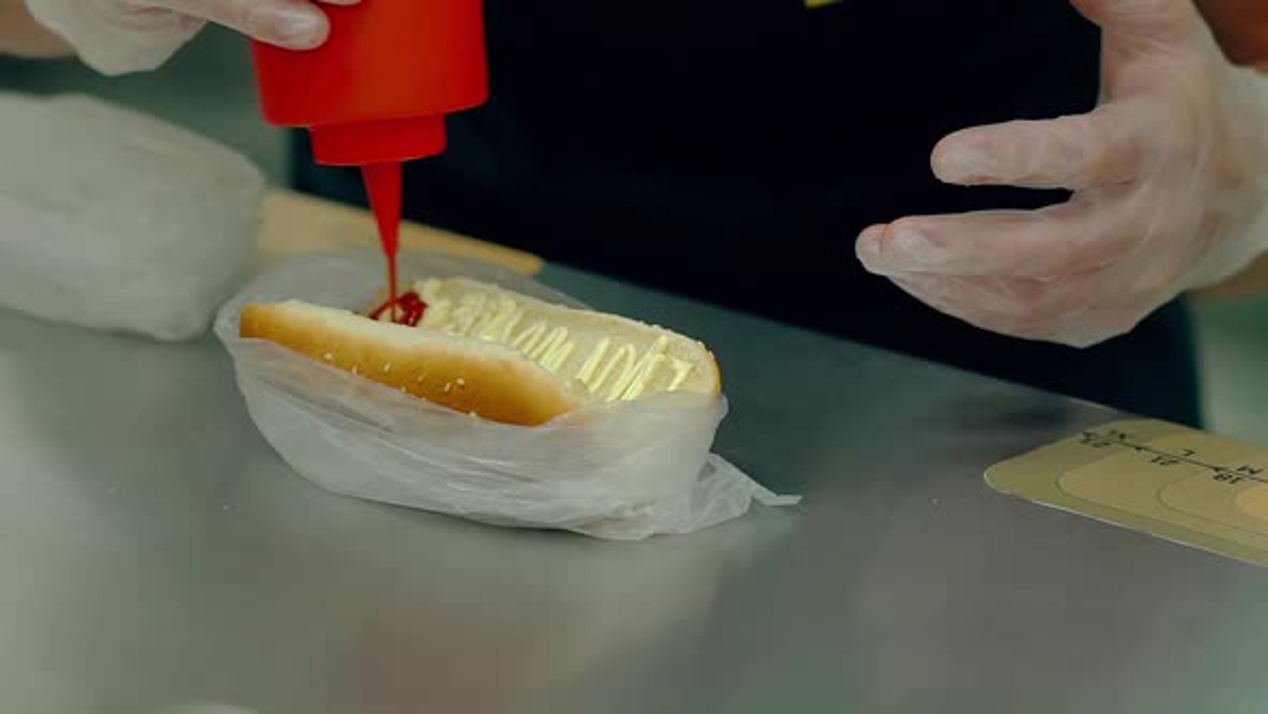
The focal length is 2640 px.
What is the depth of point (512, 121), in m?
1.070
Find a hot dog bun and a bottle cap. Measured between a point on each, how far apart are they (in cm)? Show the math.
Hot dog bun: at (495, 351), depth ≈ 79.2 cm
Bottle cap: at (379, 140), depth ≈ 80.4 cm
Gap in the image plane ≈ 7.4 cm
Depth gap = 80.4 - 79.2 = 1.2 cm
Straight-line distance = sqrt(gap in the image plane^2 + depth gap^2) = sqrt(7.4^2 + 1.2^2) = 7.5 cm
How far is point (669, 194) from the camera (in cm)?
104.9
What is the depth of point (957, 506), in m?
0.814
